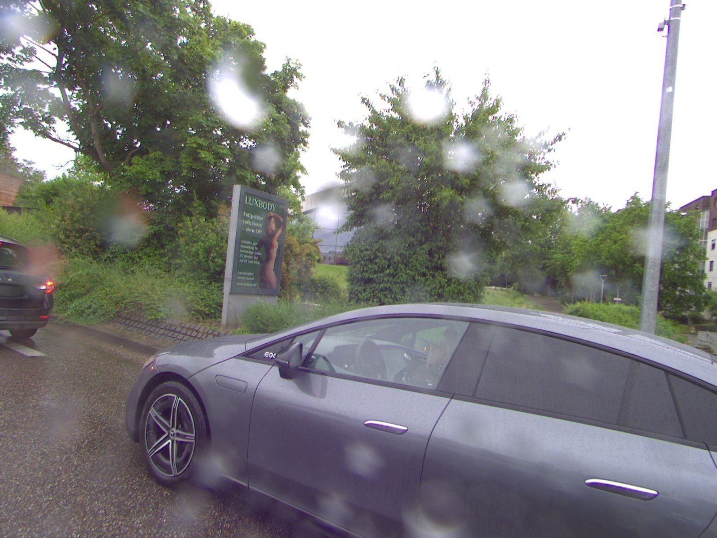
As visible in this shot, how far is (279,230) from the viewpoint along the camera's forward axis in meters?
9.11

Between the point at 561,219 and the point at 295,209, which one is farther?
the point at 295,209

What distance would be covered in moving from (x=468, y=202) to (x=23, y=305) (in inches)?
248

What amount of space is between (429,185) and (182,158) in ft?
24.6

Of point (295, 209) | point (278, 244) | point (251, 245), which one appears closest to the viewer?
point (251, 245)

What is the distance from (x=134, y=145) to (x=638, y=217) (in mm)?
39711

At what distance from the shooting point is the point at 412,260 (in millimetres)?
7332

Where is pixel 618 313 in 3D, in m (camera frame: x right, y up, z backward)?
(16.38, -2.70, -28.32)

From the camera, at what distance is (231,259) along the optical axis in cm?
810

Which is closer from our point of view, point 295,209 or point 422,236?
point 422,236

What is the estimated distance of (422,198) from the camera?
291 inches

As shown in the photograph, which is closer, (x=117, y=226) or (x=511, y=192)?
(x=511, y=192)

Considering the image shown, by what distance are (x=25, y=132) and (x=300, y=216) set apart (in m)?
12.8

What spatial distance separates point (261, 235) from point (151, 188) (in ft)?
12.4

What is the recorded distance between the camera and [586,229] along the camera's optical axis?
48622 millimetres

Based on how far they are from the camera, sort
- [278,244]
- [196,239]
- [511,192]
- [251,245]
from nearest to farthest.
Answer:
[511,192] < [251,245] < [278,244] < [196,239]

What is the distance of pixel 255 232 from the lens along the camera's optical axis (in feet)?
27.9

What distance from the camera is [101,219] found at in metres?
11.7

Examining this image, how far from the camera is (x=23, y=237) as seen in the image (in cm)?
1680

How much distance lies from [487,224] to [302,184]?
20.4 metres

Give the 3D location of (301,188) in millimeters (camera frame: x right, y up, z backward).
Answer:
(-3141, 4247, -24319)

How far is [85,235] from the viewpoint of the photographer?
11304 mm

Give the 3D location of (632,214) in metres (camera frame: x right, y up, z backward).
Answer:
(23.66, 4.54, -39.04)
